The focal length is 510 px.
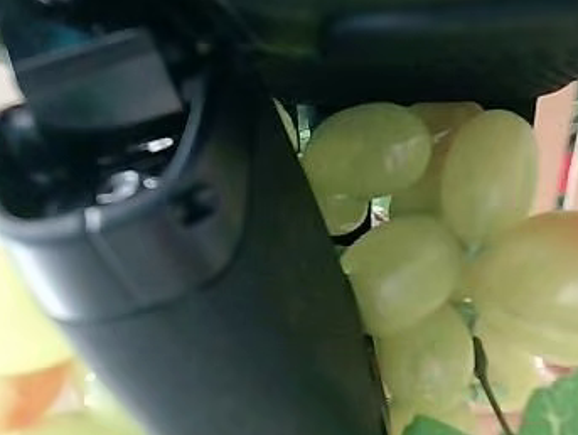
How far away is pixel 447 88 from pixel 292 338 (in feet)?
0.15

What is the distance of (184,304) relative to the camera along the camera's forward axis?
59 millimetres

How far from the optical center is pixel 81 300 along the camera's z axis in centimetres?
6.1

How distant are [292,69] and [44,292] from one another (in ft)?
0.14

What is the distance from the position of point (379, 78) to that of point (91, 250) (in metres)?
0.05

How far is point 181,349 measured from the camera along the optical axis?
0.204 feet

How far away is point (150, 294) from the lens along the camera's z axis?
0.06 meters

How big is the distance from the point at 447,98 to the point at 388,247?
28 mm

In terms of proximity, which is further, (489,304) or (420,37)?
(489,304)

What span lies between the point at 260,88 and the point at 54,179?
0.088 feet

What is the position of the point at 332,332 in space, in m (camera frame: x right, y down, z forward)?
(0.007, 0.017, 0.074)

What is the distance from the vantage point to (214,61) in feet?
0.20

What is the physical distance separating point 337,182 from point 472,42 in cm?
3.5

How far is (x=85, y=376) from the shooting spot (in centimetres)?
9.2

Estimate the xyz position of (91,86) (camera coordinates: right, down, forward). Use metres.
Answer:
(-0.021, -0.014, 0.060)

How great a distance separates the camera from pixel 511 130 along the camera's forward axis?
3.60 inches

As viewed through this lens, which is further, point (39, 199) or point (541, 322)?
point (541, 322)

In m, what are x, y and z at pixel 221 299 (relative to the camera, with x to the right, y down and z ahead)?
(-0.008, 0.009, 0.059)

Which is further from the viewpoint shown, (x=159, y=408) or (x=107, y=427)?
(x=107, y=427)

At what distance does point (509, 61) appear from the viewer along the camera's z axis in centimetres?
6.8

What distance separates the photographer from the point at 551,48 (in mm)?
61
